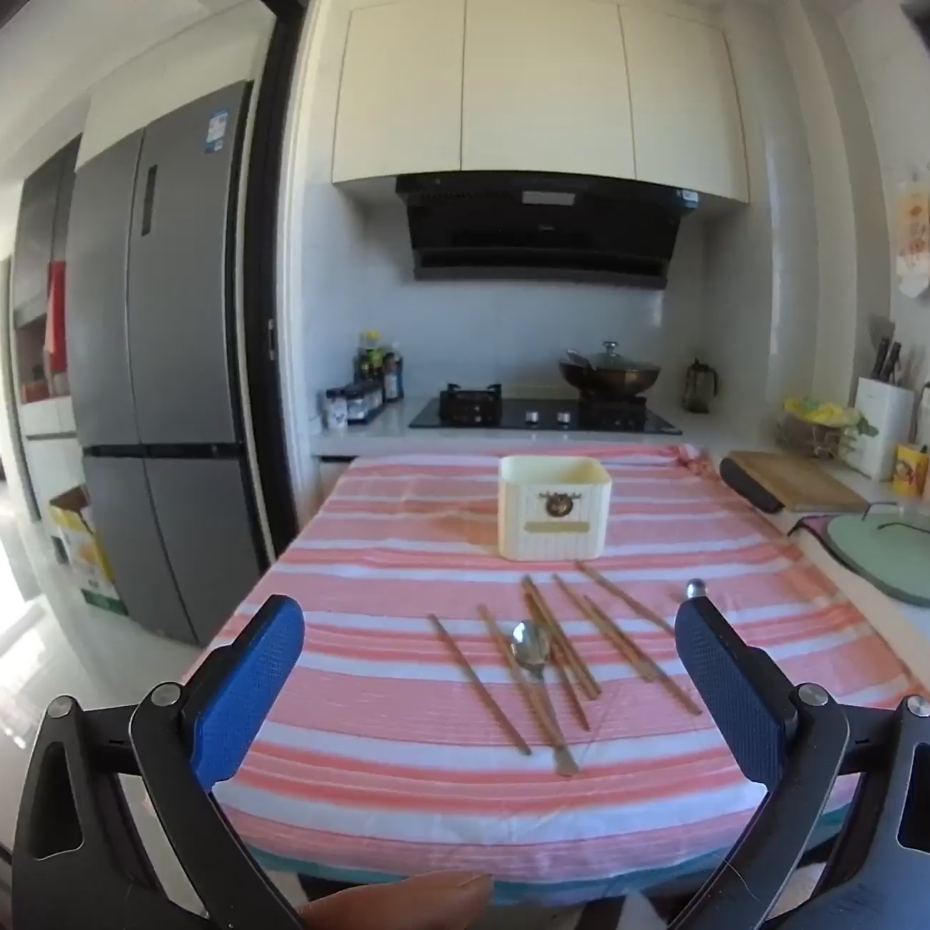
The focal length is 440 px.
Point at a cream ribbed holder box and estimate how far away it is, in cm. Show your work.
Pixel: (553, 498)
Opposite edges: (497, 507), (608, 510)
Span in pixels = √((608 − 497)² + (510 − 507)²) = 111 px
True span ≈ 16.0 cm
Depth = focal length × true span ÷ span in pixels = 440 × 16.0 ÷ 111 = 63.4 cm
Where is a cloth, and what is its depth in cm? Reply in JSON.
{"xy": [378, 770], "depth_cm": 30.8}
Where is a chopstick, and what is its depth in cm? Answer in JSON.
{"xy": [485, 695], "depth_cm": 40.2}
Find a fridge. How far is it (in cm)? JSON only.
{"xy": [152, 321], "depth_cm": 93.4}
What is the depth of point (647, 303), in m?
1.479
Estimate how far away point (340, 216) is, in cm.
114.4
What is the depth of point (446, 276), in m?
1.424
